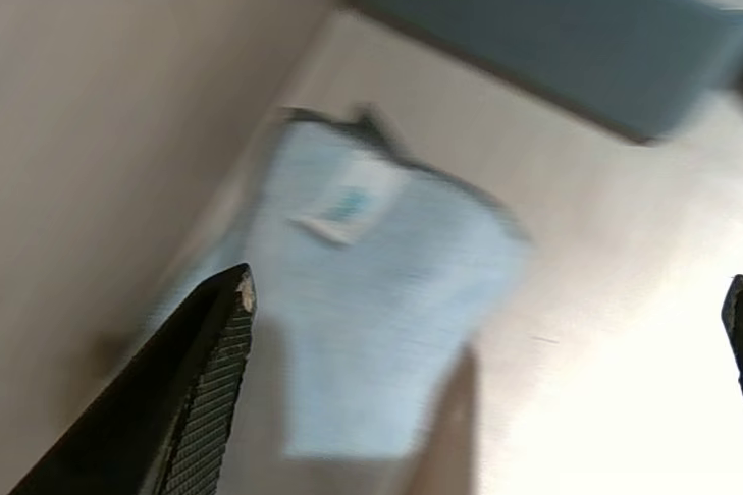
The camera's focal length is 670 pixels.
To pick up the white tag at pixel (354, 203), how wide is it across? Report lengths in centimetres. ~2.2 centimeters
Figure out the length of the white tag at pixel (354, 203). Report lengths in centimetres. ~3.7 centimeters
Give the 3D distance separating the white tag at pixel (354, 203) and the soft light-blue terry cloth at pixel (381, 249). Report lengths in centimetres. ~2.1 centimeters
